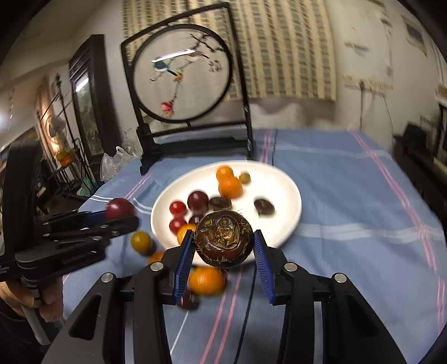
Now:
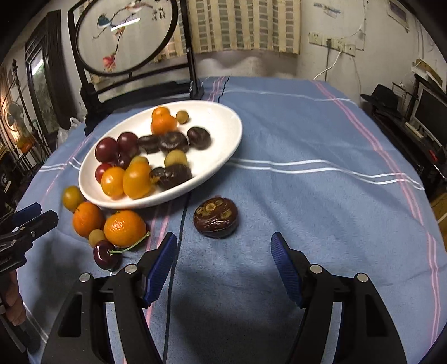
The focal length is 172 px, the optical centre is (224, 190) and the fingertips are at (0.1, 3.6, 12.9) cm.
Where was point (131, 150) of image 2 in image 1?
[202, 208]
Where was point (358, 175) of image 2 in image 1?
[389, 237]
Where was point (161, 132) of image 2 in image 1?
[229, 194]
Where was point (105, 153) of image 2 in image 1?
[181, 210]
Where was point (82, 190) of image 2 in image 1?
[155, 238]
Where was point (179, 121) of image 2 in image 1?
[242, 183]
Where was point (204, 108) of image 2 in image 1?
[265, 172]
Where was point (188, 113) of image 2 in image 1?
[250, 176]
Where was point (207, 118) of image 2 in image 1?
[268, 182]
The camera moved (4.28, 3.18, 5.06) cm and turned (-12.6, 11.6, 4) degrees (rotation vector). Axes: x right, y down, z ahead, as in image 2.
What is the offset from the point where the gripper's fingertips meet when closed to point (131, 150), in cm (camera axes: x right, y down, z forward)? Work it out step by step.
Same point in image 1: (202, 208)
Lens distortion: too large to triangulate
Estimated depth ≈ 22.2 cm
Right of the camera ≈ -13.6 cm
Down from the camera ≈ -5.8 cm
Offset = (right, down, depth) - fingertips = (-13.6, -5.8, 22.2) - (0.1, 3.6, 12.9) = (-13.7, -9.4, 9.3) cm
Is that point where the fingertips would close? no
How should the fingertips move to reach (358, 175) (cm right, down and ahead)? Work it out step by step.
Same point in image 1: (389, 237)
Lens distortion: too large to triangulate
Estimated depth ≈ 18.3 cm
Right of the camera ≈ 18.5 cm
Down from the camera ≈ -2.1 cm
Offset = (right, down, depth) - fingertips = (18.5, -2.1, 18.3) - (0.1, 3.6, 12.9) = (18.4, -5.7, 5.4) cm
Is that point where the fingertips would close? no
